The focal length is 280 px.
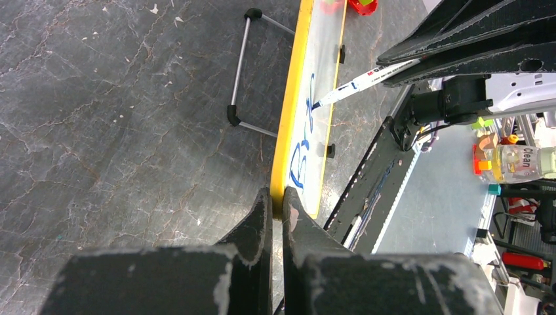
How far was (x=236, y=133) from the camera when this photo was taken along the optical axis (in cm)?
34.2

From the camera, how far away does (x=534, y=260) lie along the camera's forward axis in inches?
139.32

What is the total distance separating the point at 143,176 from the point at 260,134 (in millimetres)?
147

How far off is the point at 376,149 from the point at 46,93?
0.470 metres

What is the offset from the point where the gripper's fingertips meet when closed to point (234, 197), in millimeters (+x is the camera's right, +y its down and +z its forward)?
(-55, 28, 187)

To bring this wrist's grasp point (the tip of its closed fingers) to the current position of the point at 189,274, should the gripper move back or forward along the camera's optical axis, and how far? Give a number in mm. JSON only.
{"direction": "back", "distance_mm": 117}

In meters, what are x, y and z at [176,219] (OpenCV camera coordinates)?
(-0.110, 0.063, 0.293)

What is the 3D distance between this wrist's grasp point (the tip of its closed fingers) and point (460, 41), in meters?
0.140

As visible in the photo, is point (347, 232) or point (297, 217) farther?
point (347, 232)

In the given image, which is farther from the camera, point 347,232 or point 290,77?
point 347,232

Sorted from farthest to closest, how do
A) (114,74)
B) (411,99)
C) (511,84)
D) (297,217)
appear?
(411,99), (511,84), (114,74), (297,217)

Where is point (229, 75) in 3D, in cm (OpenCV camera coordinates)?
(-6.4, -10.0, 34.0)

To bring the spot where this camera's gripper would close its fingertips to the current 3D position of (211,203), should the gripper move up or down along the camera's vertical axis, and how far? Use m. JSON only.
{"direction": "down", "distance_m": 0.031}

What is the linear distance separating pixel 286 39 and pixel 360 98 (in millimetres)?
178

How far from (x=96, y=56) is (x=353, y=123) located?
1.220ft

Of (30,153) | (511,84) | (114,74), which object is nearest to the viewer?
(30,153)

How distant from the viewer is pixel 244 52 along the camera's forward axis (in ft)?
1.165

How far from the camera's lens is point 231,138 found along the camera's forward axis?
33.8 centimetres

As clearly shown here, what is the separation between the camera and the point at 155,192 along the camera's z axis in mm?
282

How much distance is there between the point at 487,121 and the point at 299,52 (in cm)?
97.5

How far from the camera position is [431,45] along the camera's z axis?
0.567 feet

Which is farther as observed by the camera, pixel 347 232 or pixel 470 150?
pixel 470 150

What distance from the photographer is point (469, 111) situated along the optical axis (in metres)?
0.489

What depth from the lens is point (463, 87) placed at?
497mm

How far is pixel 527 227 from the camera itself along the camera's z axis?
3.932m

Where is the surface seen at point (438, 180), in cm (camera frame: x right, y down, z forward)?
(37.6, 5.1, 67.7)

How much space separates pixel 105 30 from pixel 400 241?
0.569m
